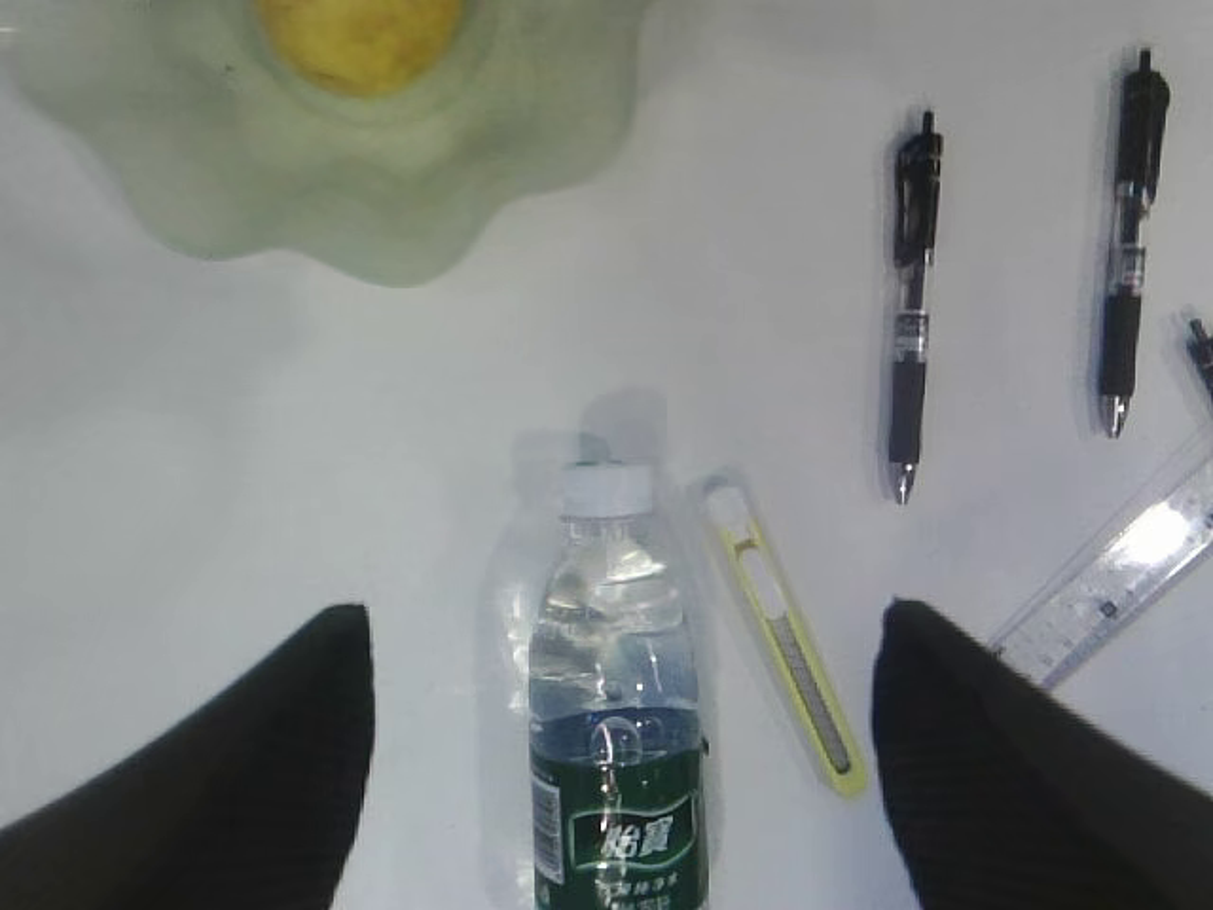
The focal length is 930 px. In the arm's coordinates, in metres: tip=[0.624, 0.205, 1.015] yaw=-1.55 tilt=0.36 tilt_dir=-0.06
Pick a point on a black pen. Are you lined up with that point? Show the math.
Black pen: at (920, 160)
Where the gripper would land: (599, 510)
Gap right in the image ≈ 0.119 m
Gap up in the image ≈ 0.128 m
Image right, in the arm's axes = (cos(yaw), sin(yaw)) = (cos(-1.55), sin(-1.55)) = (0.021, -1.000)
Image up, in the arm's axes = (-sin(yaw), cos(yaw)) = (1.000, 0.021)
Move = gap right × image right + gap up × image up = 0.119 × (0.021, -1.000) + 0.128 × (1.000, 0.021) = (0.130, -0.116) m
Goal = tip + move = (0.624, 0.205) + (0.130, -0.116) = (0.754, 0.089) m
Length of the move = √(0.130² + (-0.116)²) = 0.174 m
Lined up (within 0.02 m)? 0.174 ≥ 0.02, so no
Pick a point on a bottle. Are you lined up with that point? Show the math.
Bottle: at (616, 740)
Where the gripper would land: (599, 510)
Gap right in the image ≈ 0.007 m
Gap up in the image ≈ -0.072 m
Image right, in the arm's axes = (cos(yaw), sin(yaw)) = (cos(-1.55), sin(-1.55)) = (0.021, -1.000)
Image up, in the arm's axes = (-sin(yaw), cos(yaw)) = (1.000, 0.021)
Move = gap right × image right + gap up × image up = 0.007 × (0.021, -1.000) + (-0.072) × (1.000, 0.021) = (-0.072, -0.009) m
Goal = tip + move = (0.624, 0.205) + (-0.072, -0.009) = (0.552, 0.196) m
Length of the move = √((-0.072)² + (-0.009)²) = 0.073 m
Lined up (within 0.02 m)? 0.073 ≥ 0.02, so no
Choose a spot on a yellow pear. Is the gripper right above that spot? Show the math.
Yellow pear: at (361, 48)
Where the gripper would land: (599, 510)
Gap right in the image ≈ -0.077 m
Gap up in the image ≈ 0.149 m
Image right, in the arm's axes = (cos(yaw), sin(yaw)) = (cos(-1.55), sin(-1.55)) = (0.021, -1.000)
Image up, in the arm's axes = (-sin(yaw), cos(yaw)) = (1.000, 0.021)
Move = gap right × image right + gap up × image up = -0.077 × (0.021, -1.000) + 0.149 × (1.000, 0.021) = (0.147, 0.080) m
Goal = tip + move = (0.624, 0.205) + (0.147, 0.080) = (0.771, 0.285) m
Length of the move = √(0.147² + 0.080²) = 0.167 m
Lined up (within 0.02 m)? 0.167 ≥ 0.02, so no
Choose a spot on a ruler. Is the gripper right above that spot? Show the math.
Ruler: at (1058, 634)
Where the gripper would land: (599, 510)
Gap right in the image ≈ 0.177 m
Gap up in the image ≈ -0.050 m
Image right, in the arm's axes = (cos(yaw), sin(yaw)) = (cos(-1.55), sin(-1.55)) = (0.021, -1.000)
Image up, in the arm's axes = (-sin(yaw), cos(yaw)) = (1.000, 0.021)
Move = gap right × image right + gap up × image up = 0.177 × (0.021, -1.000) + (-0.050) × (1.000, 0.021) = (-0.046, -0.178) m
Goal = tip + move = (0.624, 0.205) + (-0.046, -0.178) = (0.578, 0.027) m
Length of the move = √((-0.046)² + (-0.178)²) = 0.184 m
Lined up (within 0.02 m)? 0.184 ≥ 0.02, so no
